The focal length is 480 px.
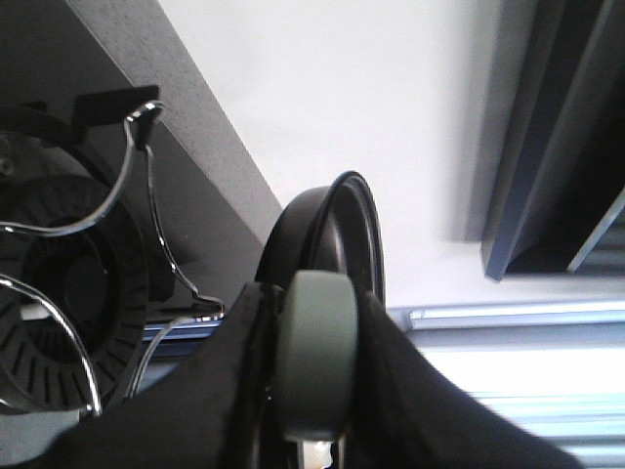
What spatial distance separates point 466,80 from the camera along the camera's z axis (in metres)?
0.489

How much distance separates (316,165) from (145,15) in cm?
30.3

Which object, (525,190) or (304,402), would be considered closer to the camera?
(304,402)

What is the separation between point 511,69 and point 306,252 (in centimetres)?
38.8

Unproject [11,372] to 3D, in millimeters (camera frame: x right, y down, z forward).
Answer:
(-119, 63, 190)

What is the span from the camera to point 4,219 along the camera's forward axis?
0.664 feet

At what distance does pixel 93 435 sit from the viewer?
5.7 cm

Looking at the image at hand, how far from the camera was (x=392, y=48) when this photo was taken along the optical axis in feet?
1.481

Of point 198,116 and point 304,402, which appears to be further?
point 198,116

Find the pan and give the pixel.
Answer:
(327, 220)

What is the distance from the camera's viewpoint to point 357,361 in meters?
0.100

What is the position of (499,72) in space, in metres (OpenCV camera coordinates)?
(0.184, -0.139, 0.478)

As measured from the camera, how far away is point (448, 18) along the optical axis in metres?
0.422

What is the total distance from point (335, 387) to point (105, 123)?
208mm

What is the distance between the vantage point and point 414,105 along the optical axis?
1.719 ft

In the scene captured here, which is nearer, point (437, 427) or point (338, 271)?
point (437, 427)

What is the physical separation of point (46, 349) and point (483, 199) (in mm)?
626

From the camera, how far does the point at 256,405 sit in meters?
0.093
